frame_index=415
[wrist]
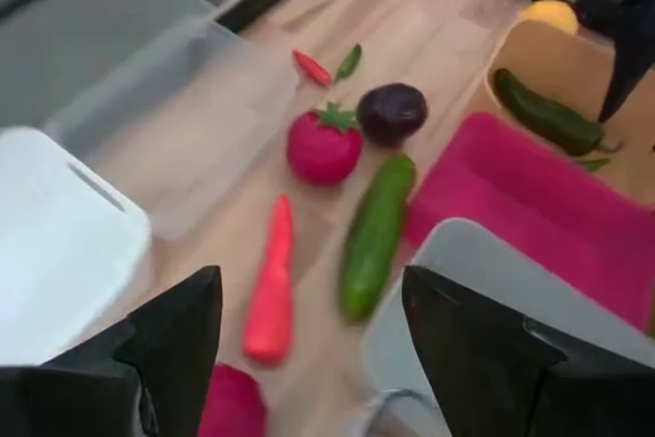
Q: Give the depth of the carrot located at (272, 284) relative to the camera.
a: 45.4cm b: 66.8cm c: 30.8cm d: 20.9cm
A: c: 30.8cm
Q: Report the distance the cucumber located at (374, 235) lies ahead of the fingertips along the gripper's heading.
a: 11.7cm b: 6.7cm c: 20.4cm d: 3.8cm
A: c: 20.4cm
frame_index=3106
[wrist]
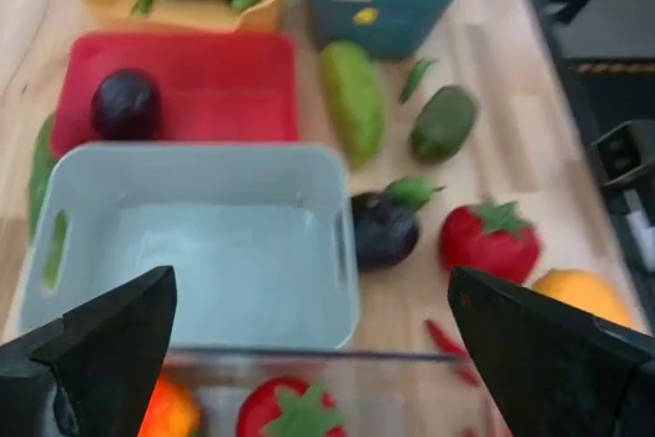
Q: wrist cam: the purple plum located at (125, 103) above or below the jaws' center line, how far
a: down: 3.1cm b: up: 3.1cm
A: b: up: 3.1cm
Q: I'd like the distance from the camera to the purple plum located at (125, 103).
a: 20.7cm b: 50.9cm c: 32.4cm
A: c: 32.4cm
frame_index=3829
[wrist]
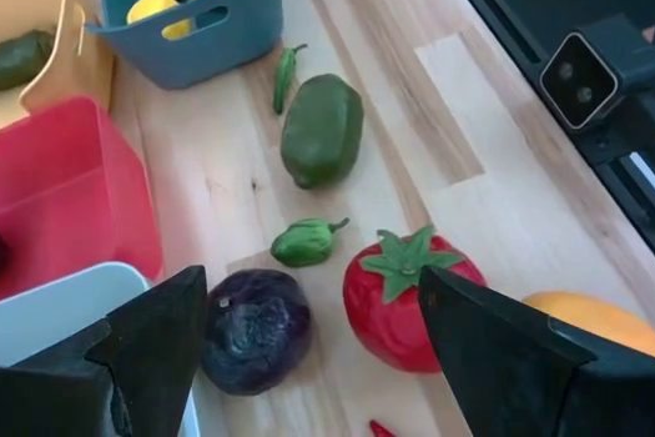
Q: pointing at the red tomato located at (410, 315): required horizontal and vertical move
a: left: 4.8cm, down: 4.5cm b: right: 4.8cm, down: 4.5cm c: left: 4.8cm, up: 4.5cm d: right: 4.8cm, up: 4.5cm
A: b: right: 4.8cm, down: 4.5cm
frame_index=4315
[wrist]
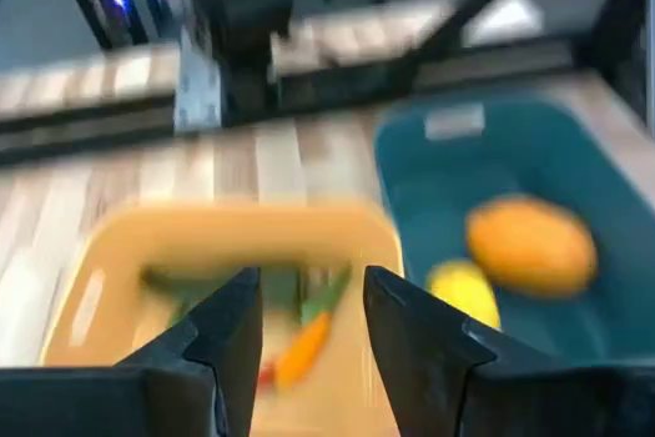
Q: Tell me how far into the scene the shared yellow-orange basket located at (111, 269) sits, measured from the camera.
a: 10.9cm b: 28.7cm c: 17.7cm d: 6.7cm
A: b: 28.7cm
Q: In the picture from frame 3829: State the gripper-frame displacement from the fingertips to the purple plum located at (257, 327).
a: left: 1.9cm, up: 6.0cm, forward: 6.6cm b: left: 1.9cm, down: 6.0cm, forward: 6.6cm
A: b: left: 1.9cm, down: 6.0cm, forward: 6.6cm
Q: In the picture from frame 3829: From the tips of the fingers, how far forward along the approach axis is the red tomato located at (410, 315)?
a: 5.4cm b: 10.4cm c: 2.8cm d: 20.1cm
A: a: 5.4cm
